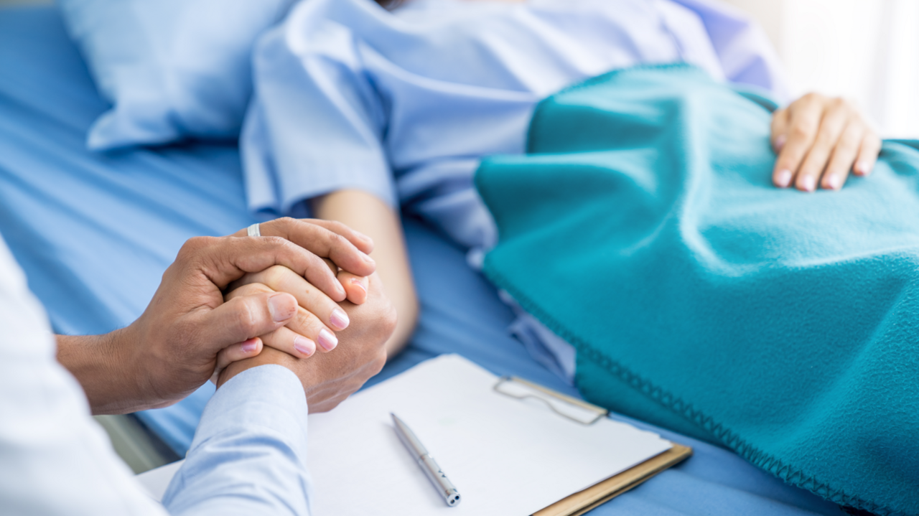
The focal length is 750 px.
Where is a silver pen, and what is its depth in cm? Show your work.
Position in the image: (426, 463)
Edge pixels: (390, 413), (458, 504)
Size in the image = √((458 − 390)² + (504 − 413)²) = 114 px
Actual size ≈ 7.0 cm
Distance = focal length × actual size / size in the image = 750 × 7.0 / 114 = 46.1 cm
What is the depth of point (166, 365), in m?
0.452
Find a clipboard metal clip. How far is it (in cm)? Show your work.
Position in the image: (551, 400)
Edge pixels: (497, 382), (604, 417)
Size in the image = √((604 − 497)² + (417 − 382)²) = 113 px
Actual size ≈ 8.2 cm
Distance = focal length × actual size / size in the image = 750 × 8.2 / 113 = 54.4 cm
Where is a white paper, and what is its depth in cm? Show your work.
Position in the image: (462, 447)
Edge pixels: (141, 476), (667, 443)
Size in the image = √((667 − 141)² + (476 − 443)²) = 527 px
Actual size ≈ 34.4 cm
Distance = focal length × actual size / size in the image = 750 × 34.4 / 527 = 49.0 cm
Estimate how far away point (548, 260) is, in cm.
66.2
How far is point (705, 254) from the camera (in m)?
0.546
